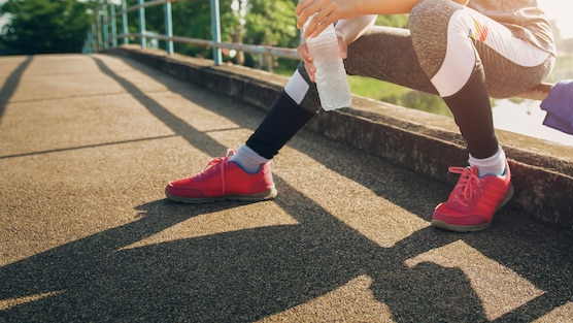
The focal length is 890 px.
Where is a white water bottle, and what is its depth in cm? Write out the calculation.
Location: (329, 70)
Endpoints: (322, 32), (337, 108)
Span in pixels = √((337 - 322)² + (108 - 32)²) = 77 px
Actual span ≈ 17.4 cm
Depth = focal length × actual span / span in pixels = 890 × 17.4 / 77 = 201.1 cm
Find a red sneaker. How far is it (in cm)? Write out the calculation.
Location: (223, 184)
Endpoints: (166, 188), (272, 180)
Span in pixels = √((272 - 166)² + (188 - 180)²) = 106 px
Actual span ≈ 24.8 cm
Depth = focal length × actual span / span in pixels = 890 × 24.8 / 106 = 208.2 cm
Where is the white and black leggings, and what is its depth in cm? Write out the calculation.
Location: (428, 69)
Endpoints: (246, 141), (551, 55)
Span in pixels = √((551 - 246)² + (141 - 55)²) = 317 px
Actual span ≈ 67.8 cm
Depth = focal length × actual span / span in pixels = 890 × 67.8 / 317 = 190.4 cm
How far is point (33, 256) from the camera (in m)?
1.777
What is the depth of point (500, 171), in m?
1.878
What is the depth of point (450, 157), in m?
2.116
